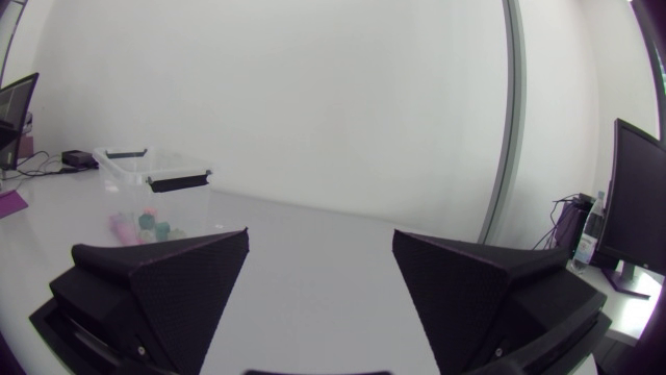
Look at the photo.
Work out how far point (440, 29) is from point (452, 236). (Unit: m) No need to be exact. 0.82 metres.
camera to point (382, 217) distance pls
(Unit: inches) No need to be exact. 33 inches.
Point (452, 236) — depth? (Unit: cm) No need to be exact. 84 centimetres.
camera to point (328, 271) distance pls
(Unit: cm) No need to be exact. 44 centimetres.
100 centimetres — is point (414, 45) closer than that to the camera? Yes.
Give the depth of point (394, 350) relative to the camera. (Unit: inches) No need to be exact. 10 inches.
